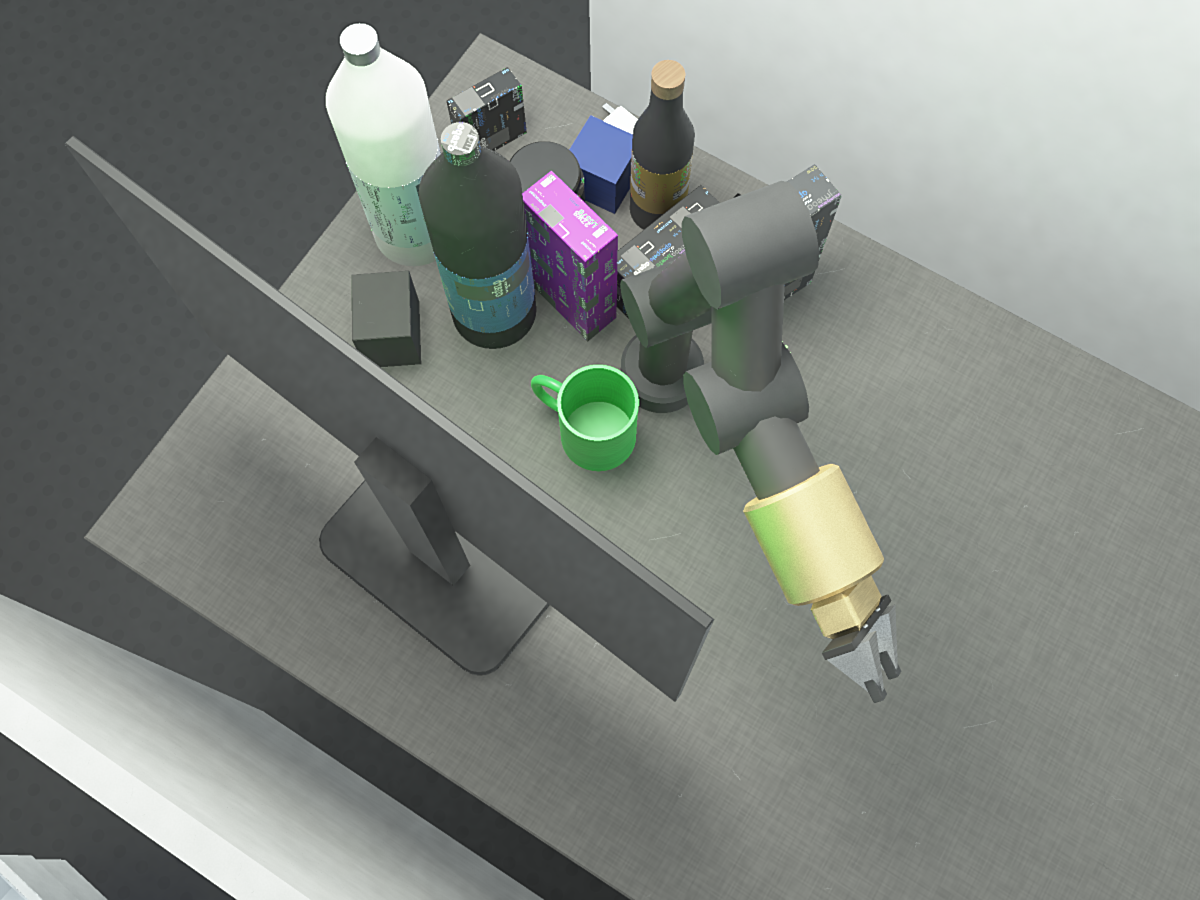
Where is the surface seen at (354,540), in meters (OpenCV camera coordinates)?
(-0.236, 0.087, 1.153)

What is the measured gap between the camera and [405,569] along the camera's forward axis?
3.752 ft

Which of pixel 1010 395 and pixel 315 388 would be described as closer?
pixel 315 388

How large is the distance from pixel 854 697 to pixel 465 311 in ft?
1.696

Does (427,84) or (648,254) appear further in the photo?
(427,84)

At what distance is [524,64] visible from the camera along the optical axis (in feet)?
4.401

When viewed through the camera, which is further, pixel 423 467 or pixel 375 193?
pixel 375 193

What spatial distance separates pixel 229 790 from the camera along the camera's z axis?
0.820 meters

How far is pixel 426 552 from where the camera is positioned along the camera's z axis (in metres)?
1.061

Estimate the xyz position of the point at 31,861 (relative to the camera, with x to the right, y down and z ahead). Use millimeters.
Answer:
(-772, 559, 1630)

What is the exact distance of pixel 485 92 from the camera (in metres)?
1.228

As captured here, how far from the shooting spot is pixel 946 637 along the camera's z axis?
1130 mm

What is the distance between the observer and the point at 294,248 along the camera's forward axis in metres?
2.239

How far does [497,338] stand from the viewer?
120.5cm

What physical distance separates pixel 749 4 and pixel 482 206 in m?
0.630

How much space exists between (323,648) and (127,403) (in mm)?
1197

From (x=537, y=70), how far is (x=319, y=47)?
121.5cm
